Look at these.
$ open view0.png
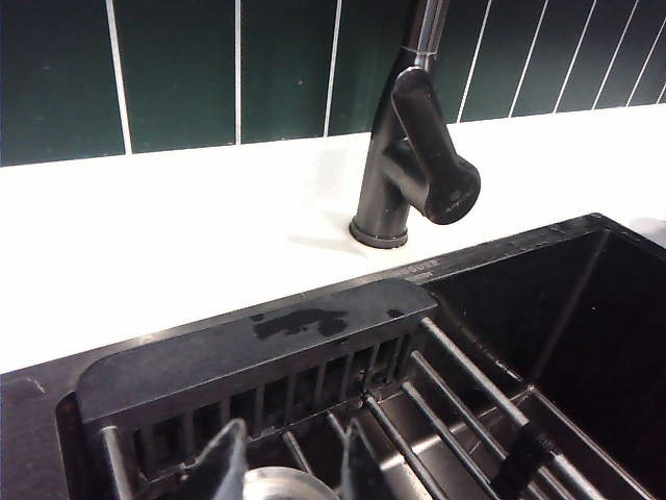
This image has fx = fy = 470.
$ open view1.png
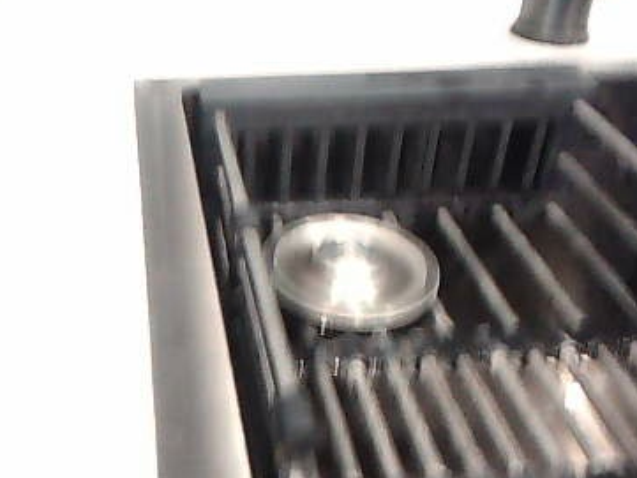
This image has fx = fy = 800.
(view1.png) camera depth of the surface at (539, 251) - 0.458m.
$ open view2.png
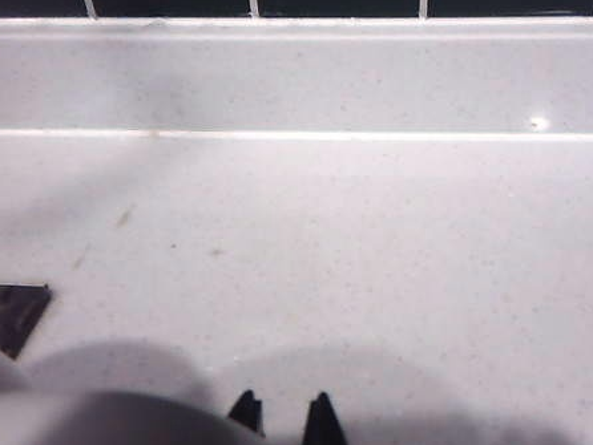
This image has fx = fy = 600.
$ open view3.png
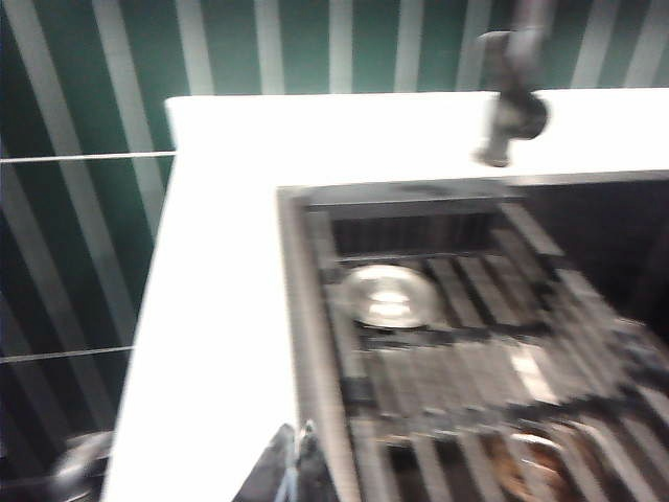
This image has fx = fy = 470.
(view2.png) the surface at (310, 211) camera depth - 0.256m.
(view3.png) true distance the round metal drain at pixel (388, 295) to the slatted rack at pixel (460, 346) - 0.074m.
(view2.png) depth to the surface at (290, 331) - 0.209m.
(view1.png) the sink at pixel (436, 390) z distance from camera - 0.341m.
